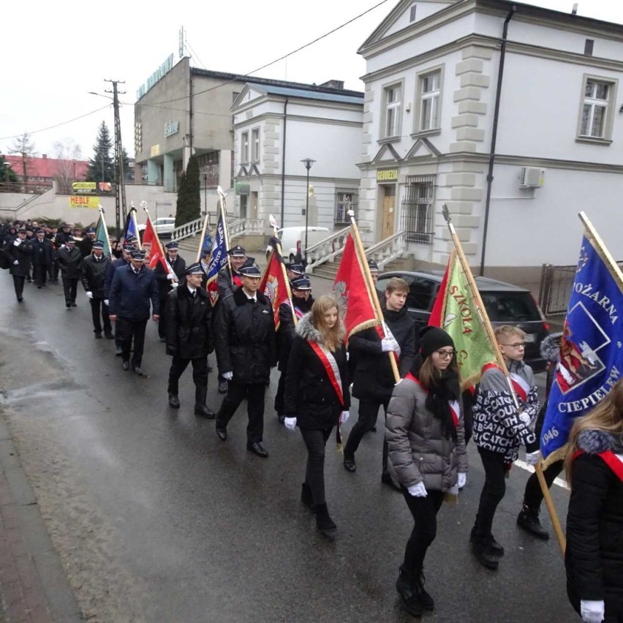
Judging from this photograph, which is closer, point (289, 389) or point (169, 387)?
point (289, 389)

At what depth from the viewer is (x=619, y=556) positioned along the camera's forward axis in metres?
2.46

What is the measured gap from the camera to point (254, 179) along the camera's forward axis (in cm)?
3303

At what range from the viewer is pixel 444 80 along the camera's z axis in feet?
61.0

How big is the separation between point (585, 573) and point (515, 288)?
665cm

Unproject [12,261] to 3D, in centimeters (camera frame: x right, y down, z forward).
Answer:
(-719, -120, 1405)

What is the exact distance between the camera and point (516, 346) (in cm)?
412

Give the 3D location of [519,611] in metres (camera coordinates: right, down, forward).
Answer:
(1.29, 1.86, 3.62)

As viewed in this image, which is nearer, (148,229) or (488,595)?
(488,595)

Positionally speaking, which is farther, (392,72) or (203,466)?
(392,72)

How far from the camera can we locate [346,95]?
37875mm

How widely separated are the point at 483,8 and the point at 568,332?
16778 mm

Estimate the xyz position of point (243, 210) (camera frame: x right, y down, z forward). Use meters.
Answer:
(-4.09, -6.12, 35.31)

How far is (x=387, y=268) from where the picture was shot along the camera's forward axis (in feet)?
66.7

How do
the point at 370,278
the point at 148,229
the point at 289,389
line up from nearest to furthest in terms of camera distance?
the point at 289,389 → the point at 370,278 → the point at 148,229

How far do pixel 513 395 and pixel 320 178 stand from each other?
29.4m

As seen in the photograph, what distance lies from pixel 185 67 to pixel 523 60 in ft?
113

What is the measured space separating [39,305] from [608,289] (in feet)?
46.7

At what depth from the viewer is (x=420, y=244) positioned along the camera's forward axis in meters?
20.1

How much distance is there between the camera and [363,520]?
468cm

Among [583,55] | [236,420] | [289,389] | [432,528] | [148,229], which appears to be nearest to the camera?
[432,528]

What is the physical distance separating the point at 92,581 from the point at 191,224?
35.5m

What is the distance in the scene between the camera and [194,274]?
279 inches
